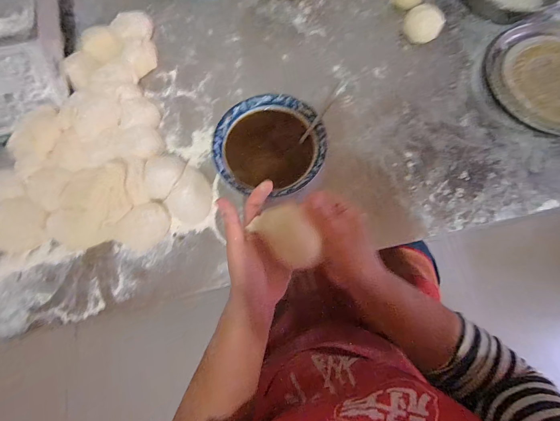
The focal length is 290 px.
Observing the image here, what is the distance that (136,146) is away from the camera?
48.5cm

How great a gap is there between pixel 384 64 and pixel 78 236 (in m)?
0.61

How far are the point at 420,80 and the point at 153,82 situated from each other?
50.3cm

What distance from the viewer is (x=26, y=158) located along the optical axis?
0.48m

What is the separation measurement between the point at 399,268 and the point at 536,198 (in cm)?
25.3

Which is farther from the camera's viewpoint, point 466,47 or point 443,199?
point 466,47

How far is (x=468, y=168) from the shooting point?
0.48 m

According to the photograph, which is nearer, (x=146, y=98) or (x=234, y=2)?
(x=146, y=98)

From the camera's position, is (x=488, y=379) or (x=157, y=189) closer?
(x=488, y=379)

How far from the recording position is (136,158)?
1.553 ft

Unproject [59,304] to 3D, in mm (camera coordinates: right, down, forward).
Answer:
(-337, 144, 441)

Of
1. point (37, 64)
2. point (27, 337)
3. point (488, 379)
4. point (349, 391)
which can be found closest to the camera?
point (488, 379)

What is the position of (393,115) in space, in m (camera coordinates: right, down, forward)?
(0.203, -0.169, 0.518)

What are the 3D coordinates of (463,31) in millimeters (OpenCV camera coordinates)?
(356, -345, 560)

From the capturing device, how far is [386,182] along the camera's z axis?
1.564ft

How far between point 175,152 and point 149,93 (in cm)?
13.8

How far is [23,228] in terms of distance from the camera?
18.10 inches

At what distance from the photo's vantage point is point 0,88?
1.603ft

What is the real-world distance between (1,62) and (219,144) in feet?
1.29

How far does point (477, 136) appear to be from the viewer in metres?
0.49

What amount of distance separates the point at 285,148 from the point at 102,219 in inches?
12.24

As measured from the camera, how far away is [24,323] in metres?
0.43

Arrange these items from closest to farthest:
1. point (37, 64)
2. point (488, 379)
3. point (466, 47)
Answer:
1. point (488, 379)
2. point (37, 64)
3. point (466, 47)
